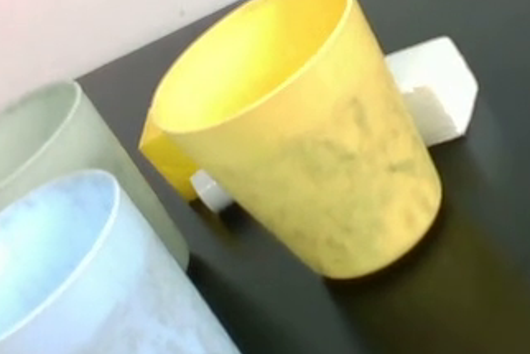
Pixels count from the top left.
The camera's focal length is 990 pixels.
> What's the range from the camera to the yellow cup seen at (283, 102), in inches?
11.8 in
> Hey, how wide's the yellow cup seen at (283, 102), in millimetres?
67 mm
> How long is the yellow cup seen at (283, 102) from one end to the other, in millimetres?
107 mm
